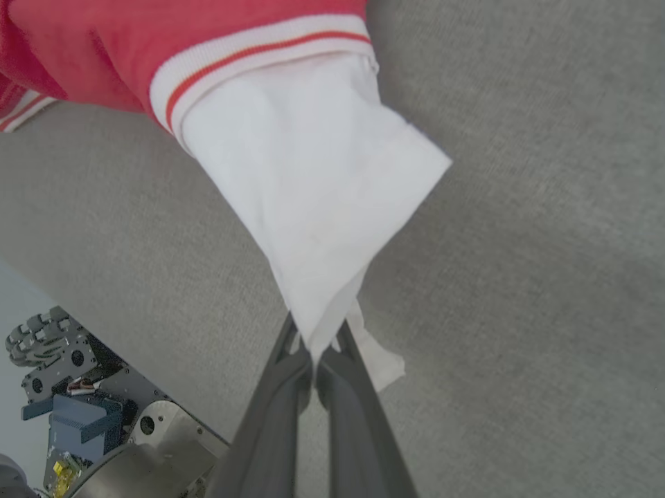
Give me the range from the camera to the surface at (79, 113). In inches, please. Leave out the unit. 7.8
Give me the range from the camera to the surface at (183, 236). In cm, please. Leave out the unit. 18.4
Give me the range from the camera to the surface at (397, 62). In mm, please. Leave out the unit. 149
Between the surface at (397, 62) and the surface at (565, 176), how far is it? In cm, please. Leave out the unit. 8.2
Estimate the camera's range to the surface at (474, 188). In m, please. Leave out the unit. 0.145
